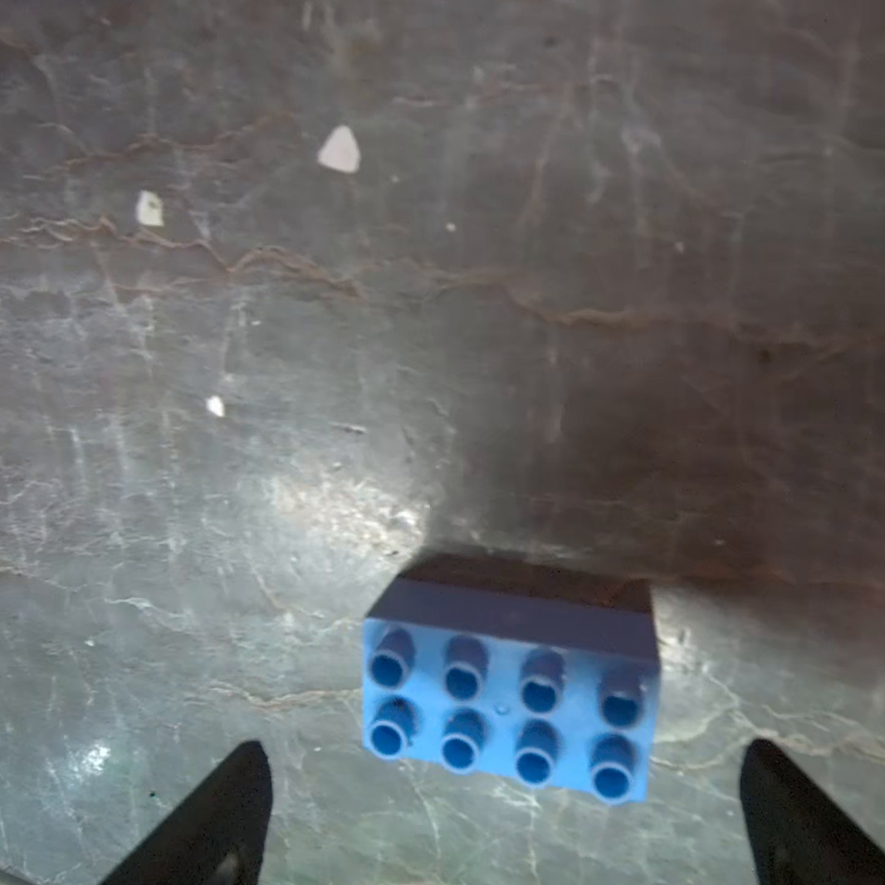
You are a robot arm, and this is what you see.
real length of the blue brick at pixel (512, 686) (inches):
2.4
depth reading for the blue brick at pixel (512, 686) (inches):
4.6
